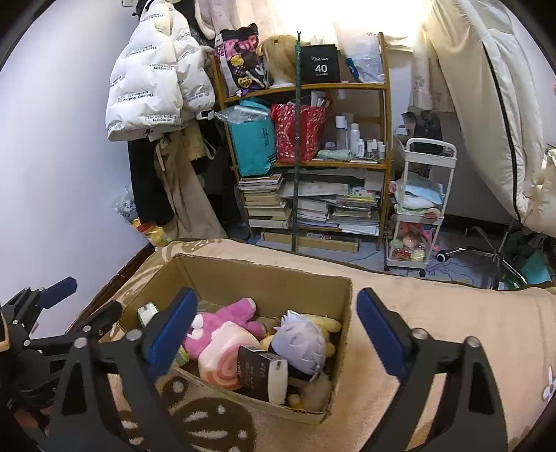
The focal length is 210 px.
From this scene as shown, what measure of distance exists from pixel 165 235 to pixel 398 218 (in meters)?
1.098

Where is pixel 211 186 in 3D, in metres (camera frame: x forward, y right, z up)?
(1.090, -0.346, 0.234)

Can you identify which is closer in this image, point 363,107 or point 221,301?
point 221,301

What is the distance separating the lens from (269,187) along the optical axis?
0.954m

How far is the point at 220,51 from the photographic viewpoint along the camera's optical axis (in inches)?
24.60

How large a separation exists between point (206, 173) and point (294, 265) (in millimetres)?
822

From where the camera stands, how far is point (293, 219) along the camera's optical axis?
2.957ft

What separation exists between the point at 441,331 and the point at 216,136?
117.8 centimetres

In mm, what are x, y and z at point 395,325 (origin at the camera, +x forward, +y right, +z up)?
(73, 49, -39)

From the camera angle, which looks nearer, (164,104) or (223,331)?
(223,331)

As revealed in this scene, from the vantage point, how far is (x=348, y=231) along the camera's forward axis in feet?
3.168

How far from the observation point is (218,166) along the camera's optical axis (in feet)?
3.485

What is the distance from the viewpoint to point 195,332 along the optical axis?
0.779 ft

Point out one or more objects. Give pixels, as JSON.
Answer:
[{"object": "cardboard box", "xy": [342, 313]}]

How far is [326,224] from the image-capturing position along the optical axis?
1002 millimetres

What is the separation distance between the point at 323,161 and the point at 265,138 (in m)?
0.255

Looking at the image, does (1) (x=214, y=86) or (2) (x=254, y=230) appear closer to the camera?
(1) (x=214, y=86)

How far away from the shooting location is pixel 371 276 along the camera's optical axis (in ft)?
1.178
